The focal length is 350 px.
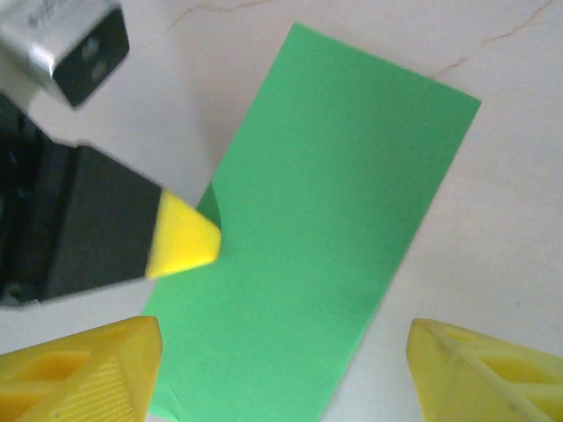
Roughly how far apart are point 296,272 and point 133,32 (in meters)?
0.236

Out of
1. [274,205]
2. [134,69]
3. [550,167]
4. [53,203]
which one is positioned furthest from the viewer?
[134,69]

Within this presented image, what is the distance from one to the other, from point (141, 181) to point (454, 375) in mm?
117

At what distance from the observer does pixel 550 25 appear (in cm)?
15.5

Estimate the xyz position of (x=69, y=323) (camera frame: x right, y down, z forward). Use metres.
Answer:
(-0.158, 0.084, 0.256)

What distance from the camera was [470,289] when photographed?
15.2 cm

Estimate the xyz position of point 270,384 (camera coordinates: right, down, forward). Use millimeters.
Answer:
(-5, 90, 178)

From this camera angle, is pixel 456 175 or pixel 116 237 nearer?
pixel 116 237

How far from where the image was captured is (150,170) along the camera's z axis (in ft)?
0.801

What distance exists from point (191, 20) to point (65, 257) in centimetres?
20.3

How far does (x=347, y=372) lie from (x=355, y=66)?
0.526 ft

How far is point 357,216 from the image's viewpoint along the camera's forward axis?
178 millimetres

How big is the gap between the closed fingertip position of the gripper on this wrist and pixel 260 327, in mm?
94

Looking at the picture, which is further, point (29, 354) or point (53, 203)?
point (53, 203)

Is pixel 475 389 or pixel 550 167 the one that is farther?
pixel 550 167

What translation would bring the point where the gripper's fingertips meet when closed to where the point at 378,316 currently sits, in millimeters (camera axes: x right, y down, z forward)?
(46, 17, 73)

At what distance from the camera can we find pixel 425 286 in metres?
0.160

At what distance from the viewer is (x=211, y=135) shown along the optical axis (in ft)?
0.741

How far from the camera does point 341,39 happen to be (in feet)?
0.647

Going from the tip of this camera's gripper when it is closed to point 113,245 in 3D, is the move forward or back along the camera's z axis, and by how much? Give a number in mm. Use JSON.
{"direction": "forward", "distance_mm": 32}

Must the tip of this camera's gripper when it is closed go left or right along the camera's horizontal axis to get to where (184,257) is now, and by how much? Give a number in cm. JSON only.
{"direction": "left", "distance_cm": 4.1}

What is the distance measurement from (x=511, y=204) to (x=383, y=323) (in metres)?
0.079

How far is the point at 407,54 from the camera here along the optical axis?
18.0cm

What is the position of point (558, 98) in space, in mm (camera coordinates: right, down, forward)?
(122, -49, 150)

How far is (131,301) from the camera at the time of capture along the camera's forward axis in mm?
234

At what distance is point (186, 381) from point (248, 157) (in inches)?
5.00

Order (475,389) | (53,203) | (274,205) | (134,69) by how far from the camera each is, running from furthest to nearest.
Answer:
(134,69), (274,205), (53,203), (475,389)
